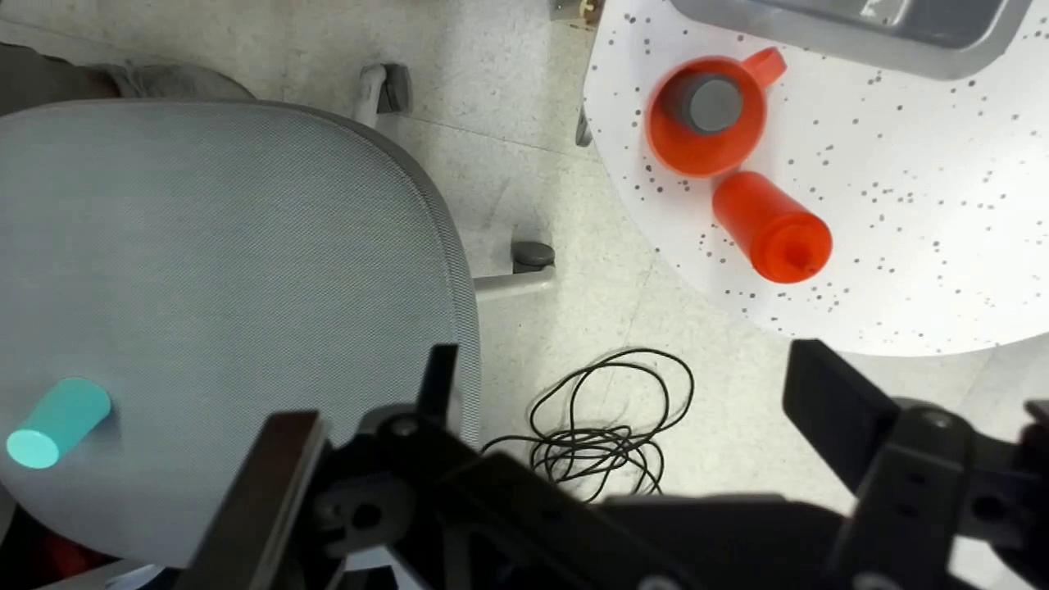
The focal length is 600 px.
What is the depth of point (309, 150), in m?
0.45
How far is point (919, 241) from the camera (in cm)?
35.7
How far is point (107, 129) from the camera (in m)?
0.45
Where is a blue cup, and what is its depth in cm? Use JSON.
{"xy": [74, 406], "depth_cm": 51.0}
